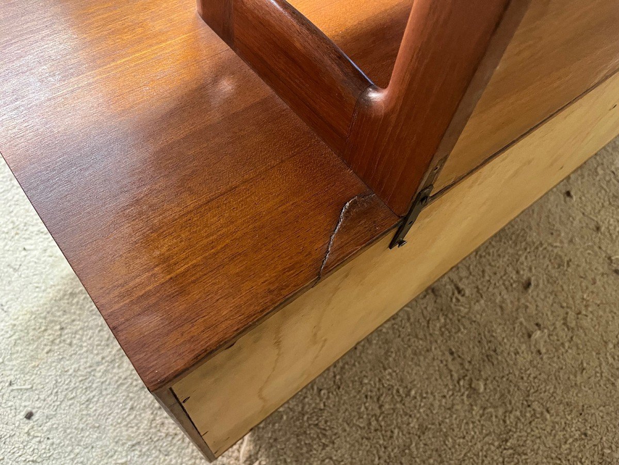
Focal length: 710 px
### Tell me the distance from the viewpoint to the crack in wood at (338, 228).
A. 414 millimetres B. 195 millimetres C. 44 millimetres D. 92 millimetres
A

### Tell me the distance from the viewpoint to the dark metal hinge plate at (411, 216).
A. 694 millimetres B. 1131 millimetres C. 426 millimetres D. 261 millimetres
C

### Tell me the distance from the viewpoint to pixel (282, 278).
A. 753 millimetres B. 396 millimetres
B

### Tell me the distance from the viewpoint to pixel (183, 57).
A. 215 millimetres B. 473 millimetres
B

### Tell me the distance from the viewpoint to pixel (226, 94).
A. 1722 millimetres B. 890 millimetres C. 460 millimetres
C

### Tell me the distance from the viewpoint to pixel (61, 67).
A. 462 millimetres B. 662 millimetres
A

